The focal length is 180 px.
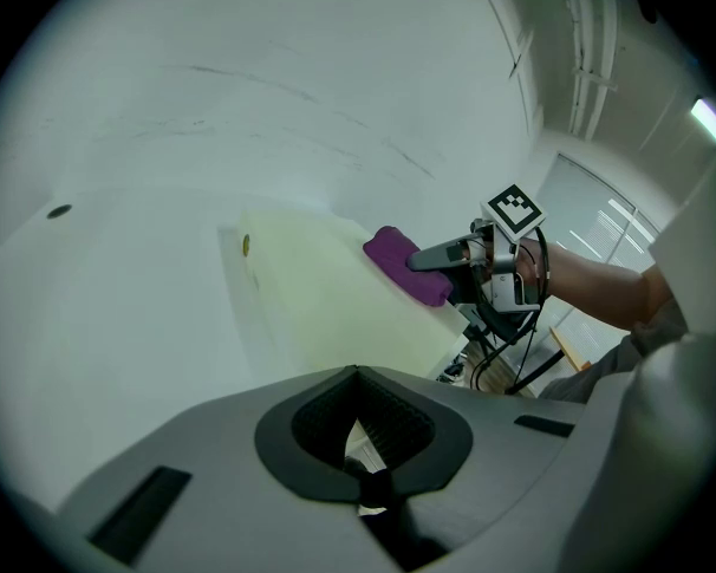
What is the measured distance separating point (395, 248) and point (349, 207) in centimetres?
48.7

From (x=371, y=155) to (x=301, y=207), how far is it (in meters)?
0.325

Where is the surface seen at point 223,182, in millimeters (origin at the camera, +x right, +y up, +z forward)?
(-362, 282, 372)

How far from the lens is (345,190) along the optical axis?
0.614 metres

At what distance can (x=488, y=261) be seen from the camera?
7.94 inches

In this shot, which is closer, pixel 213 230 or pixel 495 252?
pixel 495 252

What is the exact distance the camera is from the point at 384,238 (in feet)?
0.918

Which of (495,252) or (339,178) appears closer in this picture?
(495,252)

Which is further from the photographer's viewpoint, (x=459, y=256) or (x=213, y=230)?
(x=213, y=230)

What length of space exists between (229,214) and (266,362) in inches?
13.25

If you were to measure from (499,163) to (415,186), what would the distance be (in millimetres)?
1097

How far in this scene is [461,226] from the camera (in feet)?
4.608

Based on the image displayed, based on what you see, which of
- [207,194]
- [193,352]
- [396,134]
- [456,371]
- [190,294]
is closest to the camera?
[193,352]

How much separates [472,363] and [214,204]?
7.219 ft

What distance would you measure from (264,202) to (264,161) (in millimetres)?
119

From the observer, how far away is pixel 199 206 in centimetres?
29.0

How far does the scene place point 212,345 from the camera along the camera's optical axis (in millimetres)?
143

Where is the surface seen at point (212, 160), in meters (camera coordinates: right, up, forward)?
(-0.369, 0.321, 0.316)

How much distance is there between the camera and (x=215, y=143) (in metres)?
0.295

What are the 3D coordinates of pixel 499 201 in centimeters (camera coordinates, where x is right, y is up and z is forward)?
(17.4, 10.4, 17.5)

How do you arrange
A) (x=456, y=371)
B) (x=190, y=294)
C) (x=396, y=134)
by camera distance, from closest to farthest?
1. (x=190, y=294)
2. (x=396, y=134)
3. (x=456, y=371)

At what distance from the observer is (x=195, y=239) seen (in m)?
0.227

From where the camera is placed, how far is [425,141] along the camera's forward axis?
0.629 m
